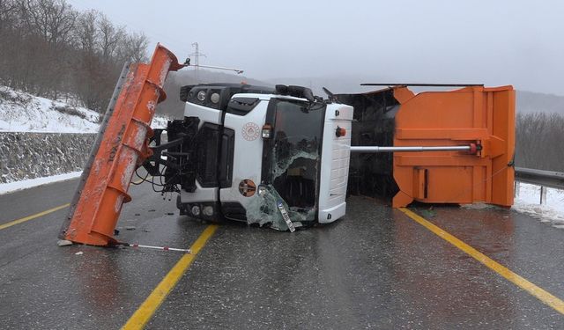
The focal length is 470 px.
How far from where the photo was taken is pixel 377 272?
15.8ft

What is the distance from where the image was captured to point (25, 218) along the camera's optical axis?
750 centimetres

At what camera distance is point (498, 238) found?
6.27 m

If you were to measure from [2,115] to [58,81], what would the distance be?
11.0m

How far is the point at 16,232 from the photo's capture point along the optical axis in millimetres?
6434

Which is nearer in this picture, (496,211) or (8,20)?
(496,211)

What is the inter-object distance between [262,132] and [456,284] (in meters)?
3.09

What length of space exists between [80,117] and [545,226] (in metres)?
29.2

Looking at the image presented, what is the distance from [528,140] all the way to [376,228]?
196 ft

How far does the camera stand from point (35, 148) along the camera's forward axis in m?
14.7

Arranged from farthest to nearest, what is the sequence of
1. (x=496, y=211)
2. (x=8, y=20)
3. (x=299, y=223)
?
(x=8, y=20) > (x=496, y=211) > (x=299, y=223)

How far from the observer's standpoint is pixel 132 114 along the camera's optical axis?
584cm

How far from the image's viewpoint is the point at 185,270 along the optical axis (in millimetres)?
4770

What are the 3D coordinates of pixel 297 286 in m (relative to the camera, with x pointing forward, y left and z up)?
(4.36, -0.14, -1.12)

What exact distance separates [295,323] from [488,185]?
629cm

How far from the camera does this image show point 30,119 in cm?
2414

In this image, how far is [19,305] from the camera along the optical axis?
3787 millimetres

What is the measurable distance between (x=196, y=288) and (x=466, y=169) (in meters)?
6.06

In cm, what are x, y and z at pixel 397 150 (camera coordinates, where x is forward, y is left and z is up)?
(837, -206, 25)

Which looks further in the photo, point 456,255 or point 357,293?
point 456,255

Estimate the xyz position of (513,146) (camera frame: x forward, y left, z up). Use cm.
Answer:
(824, -404, 32)

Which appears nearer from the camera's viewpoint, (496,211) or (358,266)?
(358,266)

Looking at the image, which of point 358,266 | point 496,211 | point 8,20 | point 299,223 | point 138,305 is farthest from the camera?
point 8,20
